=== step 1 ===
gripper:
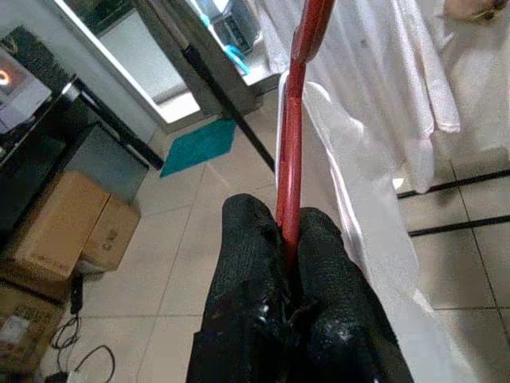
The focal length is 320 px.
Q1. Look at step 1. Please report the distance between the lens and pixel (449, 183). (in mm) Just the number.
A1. 948

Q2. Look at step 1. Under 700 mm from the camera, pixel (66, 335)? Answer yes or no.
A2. no

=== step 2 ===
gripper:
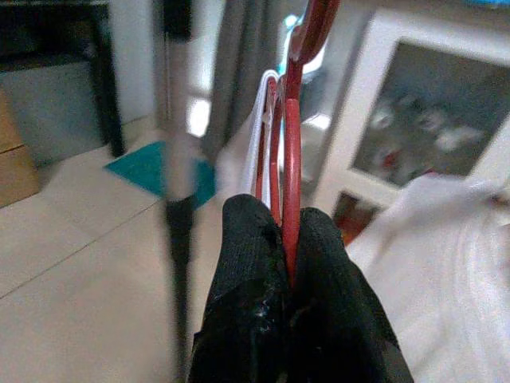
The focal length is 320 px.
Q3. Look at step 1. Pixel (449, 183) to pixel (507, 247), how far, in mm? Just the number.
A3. 232

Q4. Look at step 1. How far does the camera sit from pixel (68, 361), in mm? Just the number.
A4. 1407

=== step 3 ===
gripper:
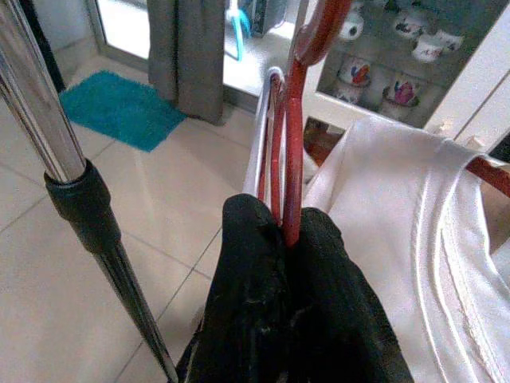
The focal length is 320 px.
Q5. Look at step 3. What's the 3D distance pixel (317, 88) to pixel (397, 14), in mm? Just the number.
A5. 207

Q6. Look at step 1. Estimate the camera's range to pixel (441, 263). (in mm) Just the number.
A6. 847

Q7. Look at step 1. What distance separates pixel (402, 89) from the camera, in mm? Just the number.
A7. 576

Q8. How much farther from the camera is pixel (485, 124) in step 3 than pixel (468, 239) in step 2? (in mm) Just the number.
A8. 358

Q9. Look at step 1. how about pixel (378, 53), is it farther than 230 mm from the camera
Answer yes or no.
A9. yes

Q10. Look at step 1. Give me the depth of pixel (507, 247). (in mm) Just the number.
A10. 783

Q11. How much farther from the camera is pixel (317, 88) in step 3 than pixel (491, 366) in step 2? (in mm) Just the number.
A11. 502

